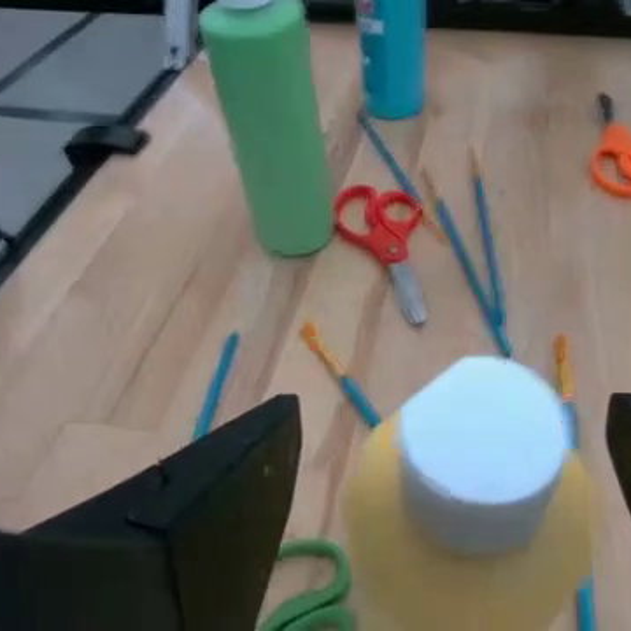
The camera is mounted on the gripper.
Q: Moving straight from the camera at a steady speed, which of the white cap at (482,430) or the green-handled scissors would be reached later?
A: the green-handled scissors
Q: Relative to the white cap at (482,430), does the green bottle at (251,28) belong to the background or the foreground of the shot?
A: the background
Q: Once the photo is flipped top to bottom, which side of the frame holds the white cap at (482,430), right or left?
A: right
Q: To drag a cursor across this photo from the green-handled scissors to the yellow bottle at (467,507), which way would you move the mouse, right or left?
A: right
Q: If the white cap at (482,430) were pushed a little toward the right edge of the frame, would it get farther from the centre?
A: yes
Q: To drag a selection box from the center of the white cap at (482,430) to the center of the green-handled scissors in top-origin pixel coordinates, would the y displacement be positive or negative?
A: positive
